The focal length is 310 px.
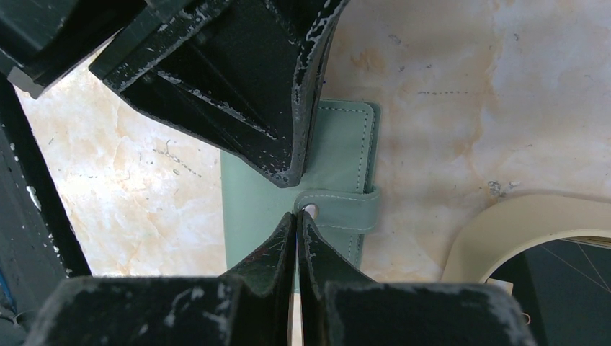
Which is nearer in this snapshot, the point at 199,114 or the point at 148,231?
the point at 199,114

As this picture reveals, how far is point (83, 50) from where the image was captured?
3.06 inches

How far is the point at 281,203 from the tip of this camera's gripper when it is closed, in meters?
0.017

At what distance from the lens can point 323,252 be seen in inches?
3.71

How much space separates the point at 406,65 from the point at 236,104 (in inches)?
3.26

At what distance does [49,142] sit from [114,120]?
0.053 meters

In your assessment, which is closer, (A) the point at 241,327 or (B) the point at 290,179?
(A) the point at 241,327

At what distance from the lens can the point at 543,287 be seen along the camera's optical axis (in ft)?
0.445

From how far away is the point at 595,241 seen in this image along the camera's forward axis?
13.3 centimetres

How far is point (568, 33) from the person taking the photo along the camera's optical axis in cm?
12.5

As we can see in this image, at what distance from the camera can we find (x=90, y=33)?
0.257 ft

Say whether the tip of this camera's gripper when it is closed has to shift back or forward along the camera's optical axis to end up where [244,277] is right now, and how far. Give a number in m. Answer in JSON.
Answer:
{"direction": "back", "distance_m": 0.075}

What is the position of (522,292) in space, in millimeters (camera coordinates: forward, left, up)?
(137, -97, -52)

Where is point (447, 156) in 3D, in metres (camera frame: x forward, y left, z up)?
(0.151, -0.069, 0.009)

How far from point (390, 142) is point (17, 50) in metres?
0.136

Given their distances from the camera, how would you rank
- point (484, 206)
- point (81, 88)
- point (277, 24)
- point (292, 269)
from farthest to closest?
point (81, 88) > point (484, 206) > point (292, 269) > point (277, 24)

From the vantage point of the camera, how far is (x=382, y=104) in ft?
0.487

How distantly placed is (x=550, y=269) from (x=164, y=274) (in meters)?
0.220

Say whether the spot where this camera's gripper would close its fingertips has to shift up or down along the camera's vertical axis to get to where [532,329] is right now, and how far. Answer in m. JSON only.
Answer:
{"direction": "down", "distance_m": 0.048}

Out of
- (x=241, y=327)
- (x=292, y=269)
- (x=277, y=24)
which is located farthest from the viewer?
(x=292, y=269)

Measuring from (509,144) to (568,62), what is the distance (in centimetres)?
3.9

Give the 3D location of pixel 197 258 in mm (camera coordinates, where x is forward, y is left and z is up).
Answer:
(202, 70, -54)

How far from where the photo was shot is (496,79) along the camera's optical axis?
0.445 ft

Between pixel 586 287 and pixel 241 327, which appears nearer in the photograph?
pixel 241 327

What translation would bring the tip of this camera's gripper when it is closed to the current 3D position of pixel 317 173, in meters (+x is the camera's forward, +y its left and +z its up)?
(0.002, -0.010, 0.021)

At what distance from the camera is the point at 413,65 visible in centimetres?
14.0

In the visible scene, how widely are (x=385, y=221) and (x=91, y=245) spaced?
20.2 centimetres
